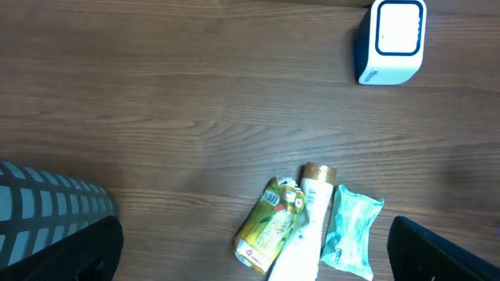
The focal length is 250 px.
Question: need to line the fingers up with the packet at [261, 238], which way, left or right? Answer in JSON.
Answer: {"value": "right"}

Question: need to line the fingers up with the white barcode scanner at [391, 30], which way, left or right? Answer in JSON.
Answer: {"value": "right"}

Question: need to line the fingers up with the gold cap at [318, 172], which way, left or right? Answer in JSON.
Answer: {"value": "right"}

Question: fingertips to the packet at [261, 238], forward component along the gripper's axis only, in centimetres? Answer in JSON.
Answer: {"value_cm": 19.1}

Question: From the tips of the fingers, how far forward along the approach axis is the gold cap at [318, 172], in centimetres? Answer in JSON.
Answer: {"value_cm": 24.8}

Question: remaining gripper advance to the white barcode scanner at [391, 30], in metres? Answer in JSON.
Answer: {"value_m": 0.365}

